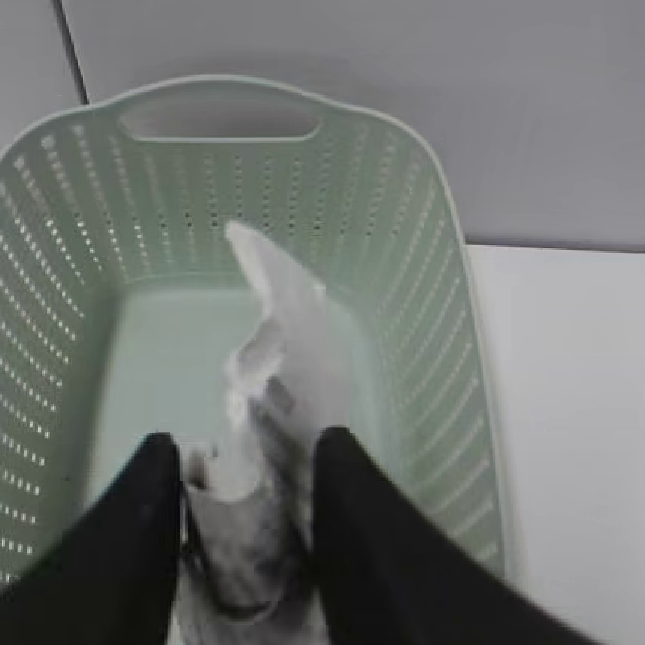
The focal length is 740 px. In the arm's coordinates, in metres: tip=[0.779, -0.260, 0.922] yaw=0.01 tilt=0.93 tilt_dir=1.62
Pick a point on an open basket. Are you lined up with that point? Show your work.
Open basket: at (14, 269)
Going straight down, the gripper lands at: (262, 616)
Gap right in the picture ≈ -0.079 m
Gap up in the picture ≈ 0.101 m
Picture right, in the arm's axes = (cos(yaw), sin(yaw)) = (cos(0.01), sin(0.01)) = (1.000, 0.010)
Picture up, in the arm's axes = (-sin(yaw), cos(yaw)) = (-0.010, 1.000)
Move = gap right * picture right + gap up * picture up = -0.079 * (1.000, 0.010) + 0.101 * (-0.010, 1.000) = (-0.080, 0.100) m
Goal = tip + move = (0.779, -0.260) + (-0.080, 0.100) = (0.699, -0.160) m
Distance to move = sqrt((-0.080)^2 + 0.100^2) = 0.128 m
Lined up (within 0.02 m)? 0.128 >= 0.02, so no
